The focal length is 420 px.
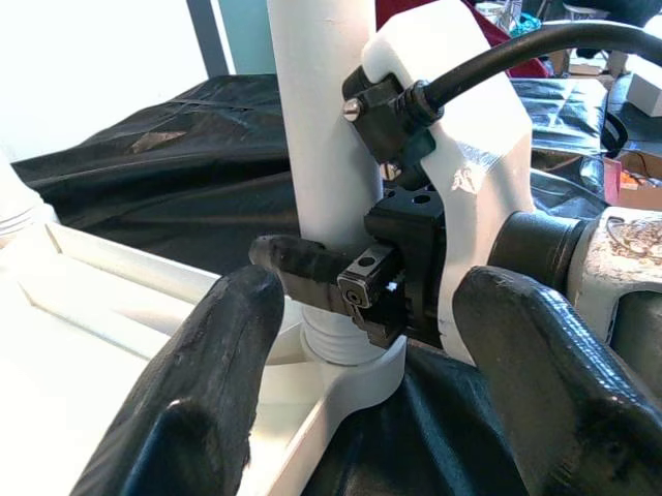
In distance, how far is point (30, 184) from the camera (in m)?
0.388

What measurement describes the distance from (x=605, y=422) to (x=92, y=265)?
0.323m

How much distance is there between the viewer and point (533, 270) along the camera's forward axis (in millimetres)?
122

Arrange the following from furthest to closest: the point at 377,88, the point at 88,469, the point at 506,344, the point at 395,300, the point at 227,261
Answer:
the point at 227,261 → the point at 395,300 → the point at 377,88 → the point at 506,344 → the point at 88,469

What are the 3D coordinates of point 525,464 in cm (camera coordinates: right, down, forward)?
(3.4, 3.8, 7.3)

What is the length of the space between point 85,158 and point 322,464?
44.3cm

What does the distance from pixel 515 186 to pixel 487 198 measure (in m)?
0.019

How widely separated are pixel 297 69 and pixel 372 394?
0.148 m

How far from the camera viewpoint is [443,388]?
0.213 m

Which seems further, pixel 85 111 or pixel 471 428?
pixel 85 111

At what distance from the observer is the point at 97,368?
243 mm

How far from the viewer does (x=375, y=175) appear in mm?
161

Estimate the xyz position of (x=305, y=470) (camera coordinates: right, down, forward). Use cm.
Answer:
(-1.1, 9.3, 17.6)

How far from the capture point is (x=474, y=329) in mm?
96

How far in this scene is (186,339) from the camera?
0.068 meters

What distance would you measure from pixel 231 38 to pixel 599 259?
3.058 ft

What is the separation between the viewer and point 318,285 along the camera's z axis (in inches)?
6.35

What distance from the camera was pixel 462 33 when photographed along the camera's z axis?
13.3 cm

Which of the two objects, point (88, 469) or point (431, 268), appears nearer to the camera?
point (88, 469)

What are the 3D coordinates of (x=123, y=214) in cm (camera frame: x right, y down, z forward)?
(-18.5, -2.9, 37.4)

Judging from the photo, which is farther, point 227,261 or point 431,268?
point 227,261

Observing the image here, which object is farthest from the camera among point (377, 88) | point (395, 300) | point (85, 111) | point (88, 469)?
point (85, 111)

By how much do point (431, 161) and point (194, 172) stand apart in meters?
0.308
